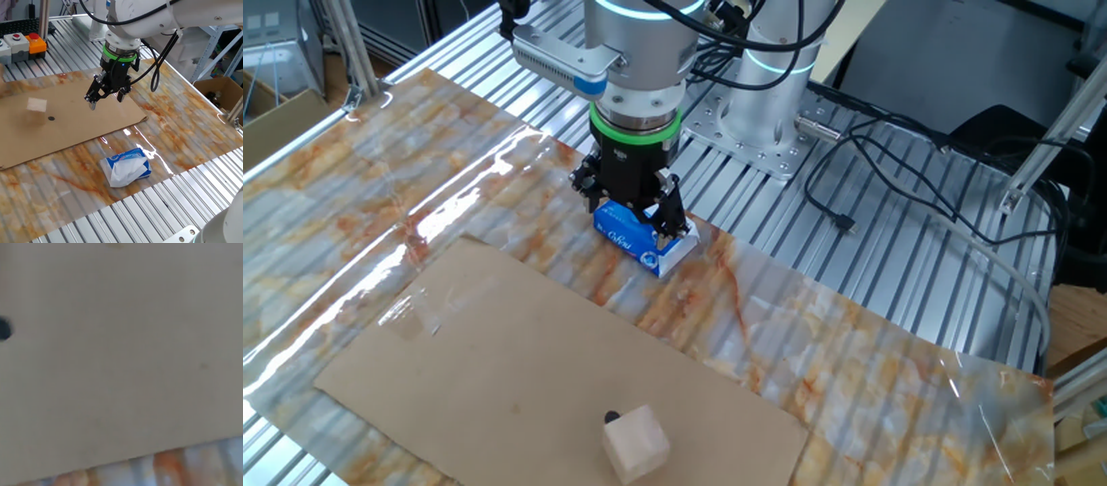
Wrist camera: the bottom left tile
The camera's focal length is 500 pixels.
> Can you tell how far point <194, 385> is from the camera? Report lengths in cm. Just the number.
43.9
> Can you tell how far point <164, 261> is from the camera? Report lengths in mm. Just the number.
444
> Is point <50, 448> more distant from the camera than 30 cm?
Yes
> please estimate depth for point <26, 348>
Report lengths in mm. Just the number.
444
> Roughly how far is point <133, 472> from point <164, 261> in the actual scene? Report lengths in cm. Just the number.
18.7
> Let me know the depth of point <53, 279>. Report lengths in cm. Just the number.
44.6
